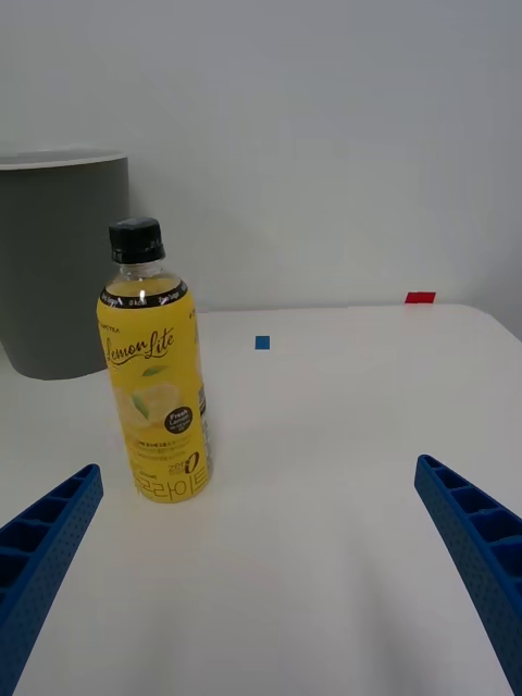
The estimated depth of pixel column 96, row 592 from the camera is 265 mm.
Looking through the camera, pixel column 502, row 394 is about 441 mm away.
From the camera's viewpoint, the farther of pixel column 83, row 100 and pixel column 144, row 589 is pixel column 83, row 100.
